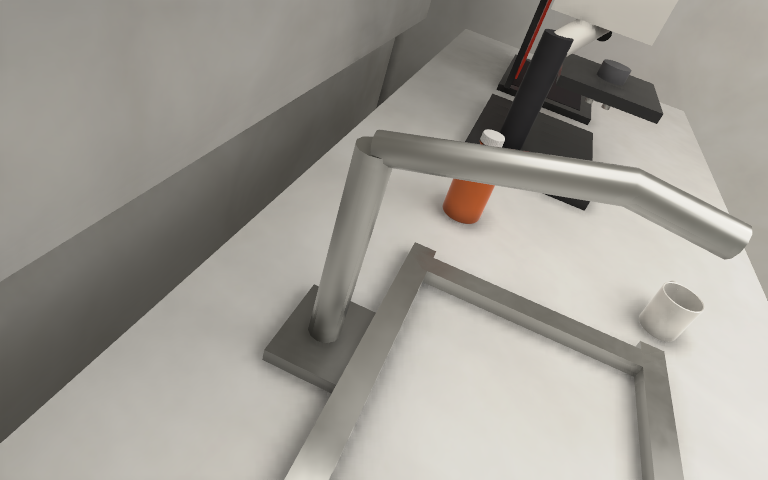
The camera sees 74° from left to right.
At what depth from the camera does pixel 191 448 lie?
533 millimetres

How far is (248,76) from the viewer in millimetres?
989

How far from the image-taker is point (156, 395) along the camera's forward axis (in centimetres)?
56.8

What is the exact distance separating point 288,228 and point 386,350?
29.5 cm

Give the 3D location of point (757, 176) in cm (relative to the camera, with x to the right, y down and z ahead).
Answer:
(174.2, -29.6, 237.3)

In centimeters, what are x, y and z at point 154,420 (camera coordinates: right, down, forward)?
(-24.6, 19.4, 54.6)

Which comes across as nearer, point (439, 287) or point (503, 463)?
point (503, 463)

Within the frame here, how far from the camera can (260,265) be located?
76.9 centimetres

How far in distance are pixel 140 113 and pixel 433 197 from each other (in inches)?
22.16

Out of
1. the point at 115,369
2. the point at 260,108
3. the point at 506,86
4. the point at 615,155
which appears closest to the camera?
the point at 115,369

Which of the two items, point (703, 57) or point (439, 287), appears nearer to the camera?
point (439, 287)

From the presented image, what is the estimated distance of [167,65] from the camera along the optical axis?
2.472ft

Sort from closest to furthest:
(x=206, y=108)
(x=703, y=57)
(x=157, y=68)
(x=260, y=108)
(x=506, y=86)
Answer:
(x=157, y=68), (x=206, y=108), (x=260, y=108), (x=506, y=86), (x=703, y=57)

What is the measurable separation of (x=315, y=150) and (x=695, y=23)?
1694mm

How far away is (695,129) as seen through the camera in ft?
7.74

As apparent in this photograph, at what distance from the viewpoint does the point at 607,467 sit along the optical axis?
25.61 inches

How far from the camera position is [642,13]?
111.9cm

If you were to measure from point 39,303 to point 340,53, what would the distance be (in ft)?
3.09

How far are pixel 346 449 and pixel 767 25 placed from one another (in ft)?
8.08

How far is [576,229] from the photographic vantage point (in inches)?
43.62

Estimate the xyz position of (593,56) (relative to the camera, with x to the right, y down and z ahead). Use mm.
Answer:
(965, -845, 2343)

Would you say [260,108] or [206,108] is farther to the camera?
[260,108]

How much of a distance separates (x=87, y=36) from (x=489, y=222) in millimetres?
742
